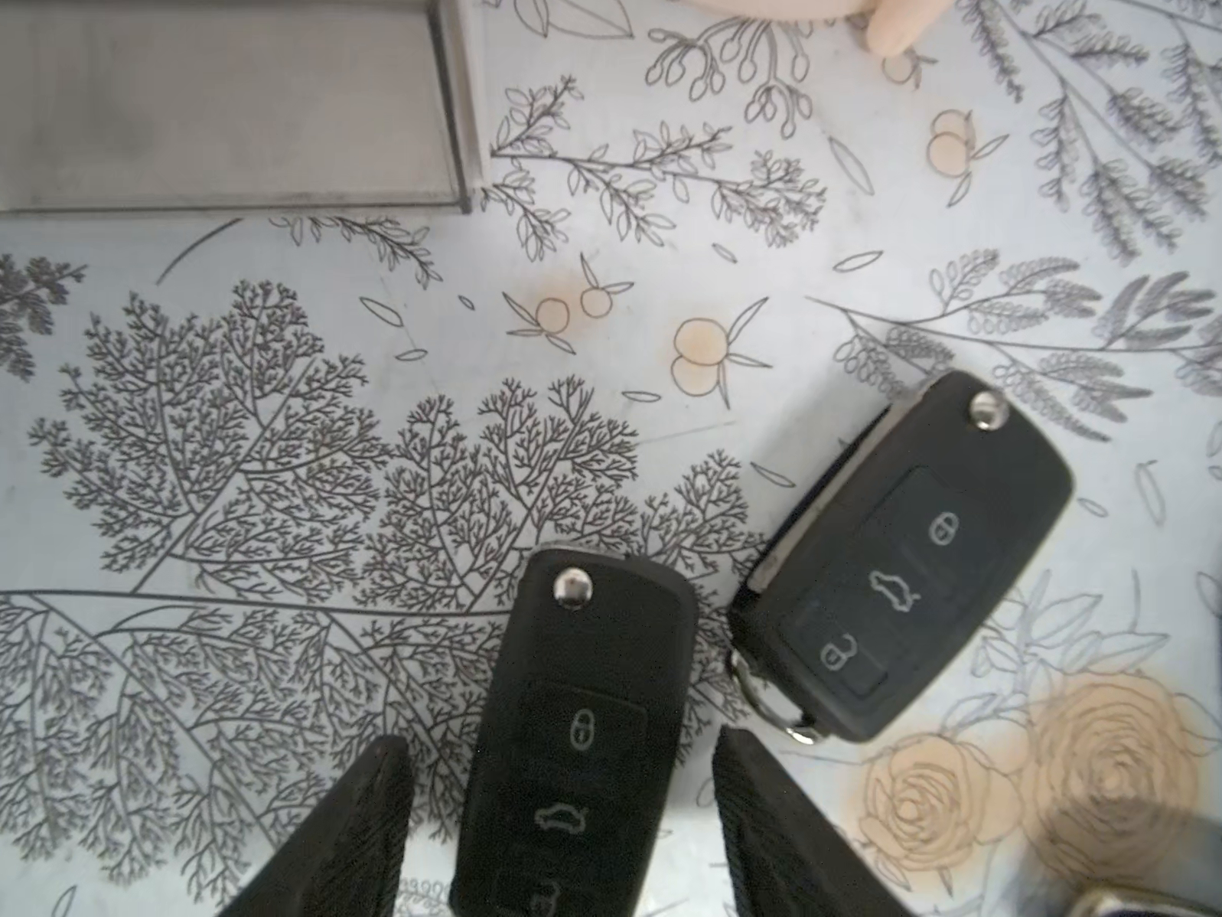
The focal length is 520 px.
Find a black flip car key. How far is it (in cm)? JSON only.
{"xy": [575, 755], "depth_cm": 8.6}
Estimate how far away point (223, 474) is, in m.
0.098
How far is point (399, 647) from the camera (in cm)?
9.9
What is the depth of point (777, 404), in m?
0.106
